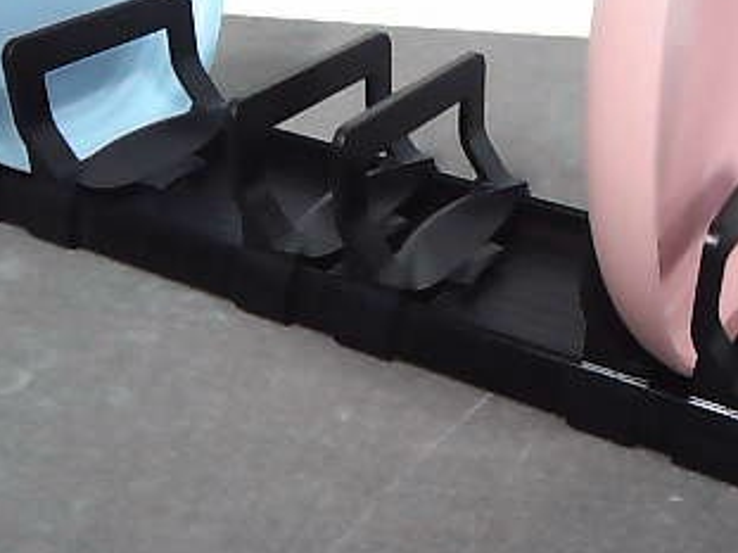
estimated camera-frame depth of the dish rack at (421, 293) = 15.1 inches
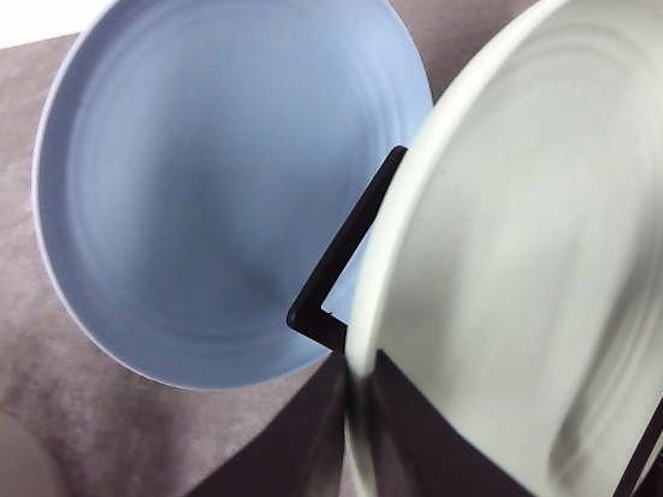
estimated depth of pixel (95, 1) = 21.9 inches
